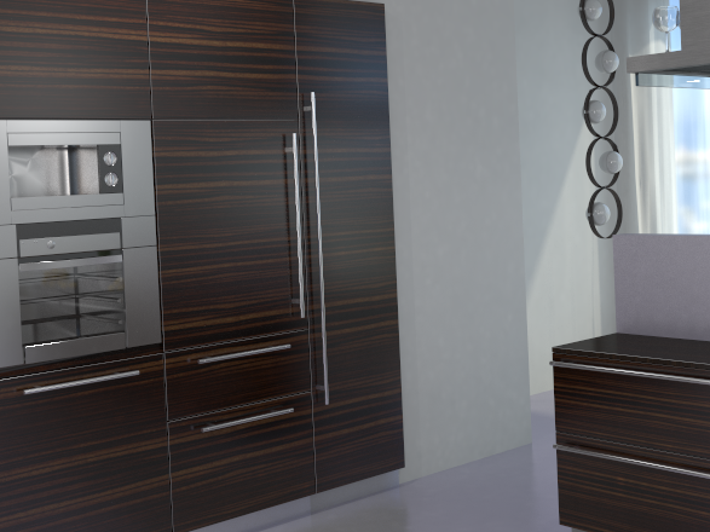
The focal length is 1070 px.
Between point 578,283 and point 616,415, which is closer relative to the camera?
point 616,415

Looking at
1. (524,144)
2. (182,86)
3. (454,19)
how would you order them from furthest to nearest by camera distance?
(524,144), (454,19), (182,86)

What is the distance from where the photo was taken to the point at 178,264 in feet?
15.3

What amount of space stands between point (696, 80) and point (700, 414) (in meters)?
1.82

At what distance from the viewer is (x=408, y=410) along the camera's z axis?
18.8 ft

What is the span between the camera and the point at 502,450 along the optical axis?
6.23 metres

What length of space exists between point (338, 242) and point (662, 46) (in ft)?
12.6

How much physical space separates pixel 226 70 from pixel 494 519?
7.89 feet

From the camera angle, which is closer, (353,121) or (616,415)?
(616,415)

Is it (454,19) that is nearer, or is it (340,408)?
(340,408)

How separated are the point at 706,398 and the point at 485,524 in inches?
53.7

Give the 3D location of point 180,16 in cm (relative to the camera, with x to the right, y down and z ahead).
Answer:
(-76, -109, 464)

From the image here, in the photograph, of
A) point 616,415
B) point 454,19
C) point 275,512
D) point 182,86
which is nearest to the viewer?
point 616,415

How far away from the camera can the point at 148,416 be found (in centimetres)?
460

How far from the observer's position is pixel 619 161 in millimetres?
7155

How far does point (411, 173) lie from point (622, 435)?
1934 mm

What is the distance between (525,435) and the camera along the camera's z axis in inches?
251

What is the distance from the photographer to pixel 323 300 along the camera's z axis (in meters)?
5.16

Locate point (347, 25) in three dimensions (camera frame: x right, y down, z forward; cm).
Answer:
(-4, -119, 527)

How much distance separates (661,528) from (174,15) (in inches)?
115

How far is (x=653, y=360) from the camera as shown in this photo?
4.22 metres

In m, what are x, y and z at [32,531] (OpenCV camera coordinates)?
(-1.26, 1.04, 4.28)

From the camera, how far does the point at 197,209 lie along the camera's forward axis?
4732mm
